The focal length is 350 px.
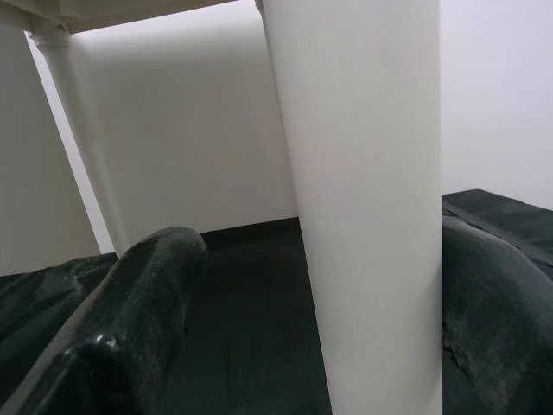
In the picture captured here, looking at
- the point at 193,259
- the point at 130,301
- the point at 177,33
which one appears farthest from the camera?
the point at 177,33

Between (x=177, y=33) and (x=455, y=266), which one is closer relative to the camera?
(x=455, y=266)

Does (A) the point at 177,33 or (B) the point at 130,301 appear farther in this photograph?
(A) the point at 177,33

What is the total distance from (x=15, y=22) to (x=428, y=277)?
482mm

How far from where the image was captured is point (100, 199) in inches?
22.64

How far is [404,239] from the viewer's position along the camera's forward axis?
72mm

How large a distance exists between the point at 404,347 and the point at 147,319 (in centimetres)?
5.6

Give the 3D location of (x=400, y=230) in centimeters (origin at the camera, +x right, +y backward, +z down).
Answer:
(2.5, -7.1, 0.6)

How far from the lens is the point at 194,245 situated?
8.9cm

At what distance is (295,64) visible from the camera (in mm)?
67

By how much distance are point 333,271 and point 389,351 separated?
23 millimetres

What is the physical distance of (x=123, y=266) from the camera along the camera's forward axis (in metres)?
0.069

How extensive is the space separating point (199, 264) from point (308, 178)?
38mm

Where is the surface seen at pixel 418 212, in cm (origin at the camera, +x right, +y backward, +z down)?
(2.9, -7.1, 0.2)

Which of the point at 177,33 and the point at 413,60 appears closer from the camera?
the point at 413,60

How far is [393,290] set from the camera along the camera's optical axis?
0.244 feet

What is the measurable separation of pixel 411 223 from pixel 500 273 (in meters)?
0.018

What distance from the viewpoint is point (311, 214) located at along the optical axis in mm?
76

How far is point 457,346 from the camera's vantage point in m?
0.073

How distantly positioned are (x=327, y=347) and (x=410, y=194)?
0.144 ft

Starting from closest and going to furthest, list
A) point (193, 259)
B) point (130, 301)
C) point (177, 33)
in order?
point (130, 301), point (193, 259), point (177, 33)

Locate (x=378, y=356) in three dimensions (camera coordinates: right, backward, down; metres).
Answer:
(0.024, -0.079, 0.035)

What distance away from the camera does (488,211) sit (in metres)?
0.510
